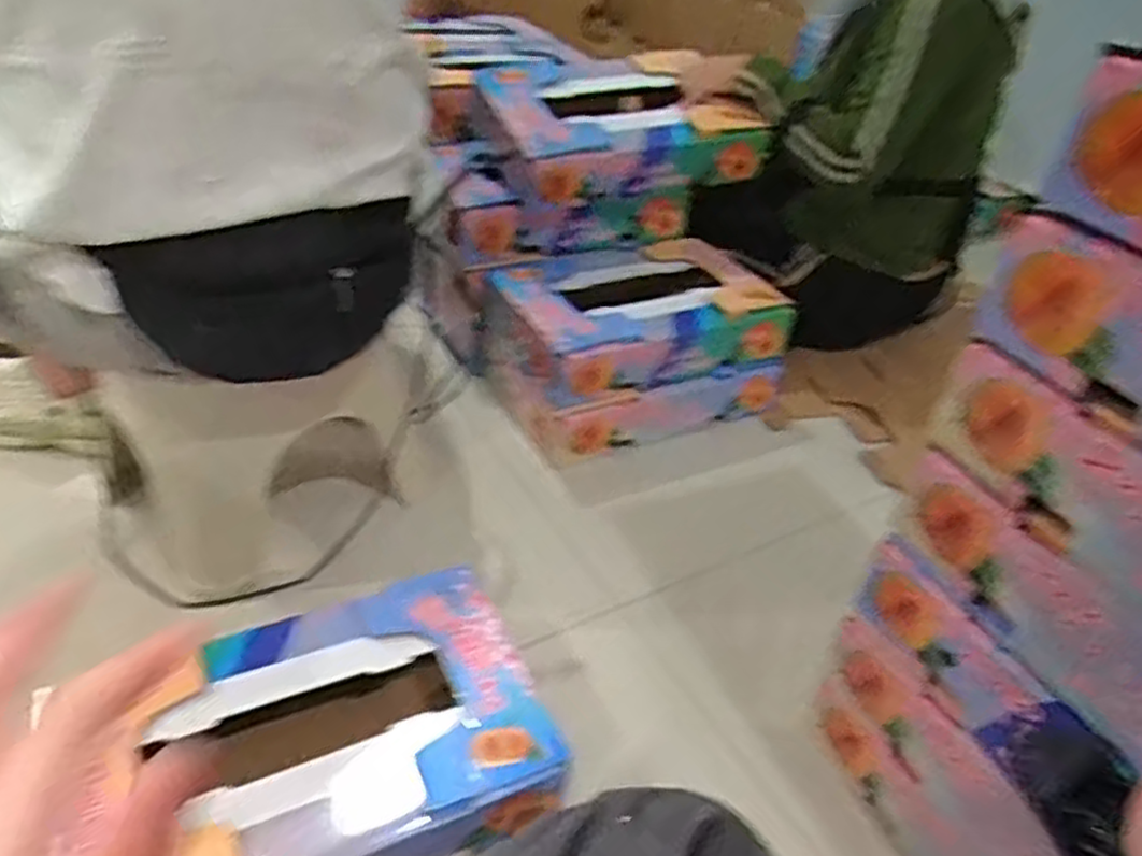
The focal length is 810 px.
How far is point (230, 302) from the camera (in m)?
0.697
